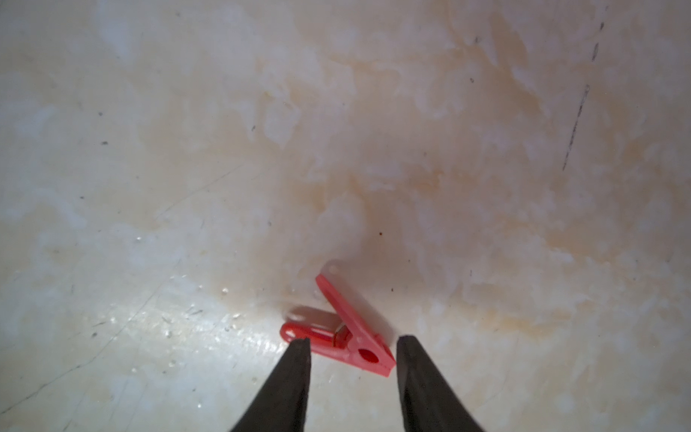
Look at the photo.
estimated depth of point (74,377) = 11 centimetres
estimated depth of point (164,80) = 10 centimetres
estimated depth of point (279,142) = 11 centimetres
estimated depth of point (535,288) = 15 centimetres
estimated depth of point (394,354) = 14 centimetres
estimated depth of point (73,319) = 11 centimetres
